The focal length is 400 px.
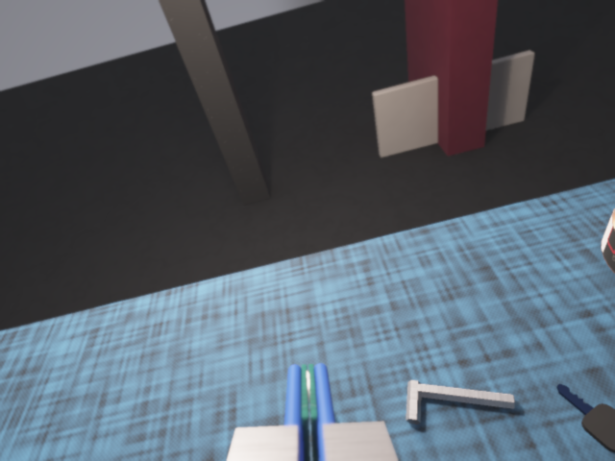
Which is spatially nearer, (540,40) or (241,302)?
(241,302)

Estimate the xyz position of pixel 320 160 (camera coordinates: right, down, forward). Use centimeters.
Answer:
(6.1, -32.6, 185.3)

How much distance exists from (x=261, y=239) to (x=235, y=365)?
126.0 centimetres

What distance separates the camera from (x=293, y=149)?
198.5 centimetres

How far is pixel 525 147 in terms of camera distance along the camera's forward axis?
62.84 inches

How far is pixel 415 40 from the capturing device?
1699mm

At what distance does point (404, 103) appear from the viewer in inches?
63.21

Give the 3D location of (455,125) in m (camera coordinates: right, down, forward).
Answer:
(0.585, -0.417, 1.569)

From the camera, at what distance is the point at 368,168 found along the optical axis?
1.724 m

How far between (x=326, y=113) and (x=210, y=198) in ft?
2.717

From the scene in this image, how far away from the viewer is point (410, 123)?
5.474 ft

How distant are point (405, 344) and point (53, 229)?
6.931 ft

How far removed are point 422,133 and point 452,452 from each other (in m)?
1.641

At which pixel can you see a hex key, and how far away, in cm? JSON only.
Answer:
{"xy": [451, 395], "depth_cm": 22.8}

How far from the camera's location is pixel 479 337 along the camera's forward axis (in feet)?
0.841

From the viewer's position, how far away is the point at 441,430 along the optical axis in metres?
0.221

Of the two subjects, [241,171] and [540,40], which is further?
[540,40]

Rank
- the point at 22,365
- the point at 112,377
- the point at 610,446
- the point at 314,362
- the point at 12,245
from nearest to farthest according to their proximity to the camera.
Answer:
1. the point at 610,446
2. the point at 314,362
3. the point at 112,377
4. the point at 22,365
5. the point at 12,245
